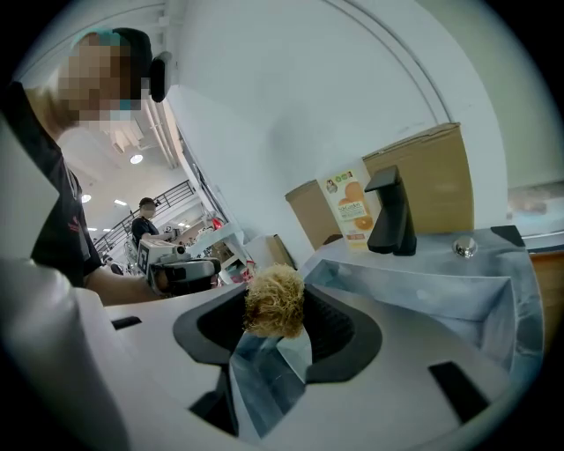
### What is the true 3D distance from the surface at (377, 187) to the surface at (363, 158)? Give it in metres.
Roughly 0.18 meters

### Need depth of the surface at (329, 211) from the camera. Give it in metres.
Roughly 0.45 meters

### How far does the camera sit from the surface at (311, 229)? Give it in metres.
Roughly 0.60 meters

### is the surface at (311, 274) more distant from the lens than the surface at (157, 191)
Nope

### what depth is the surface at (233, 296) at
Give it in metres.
Roughly 0.07 meters

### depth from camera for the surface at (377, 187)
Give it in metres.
Roughly 0.15 meters

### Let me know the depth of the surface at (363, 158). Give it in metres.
Roughly 0.27 meters

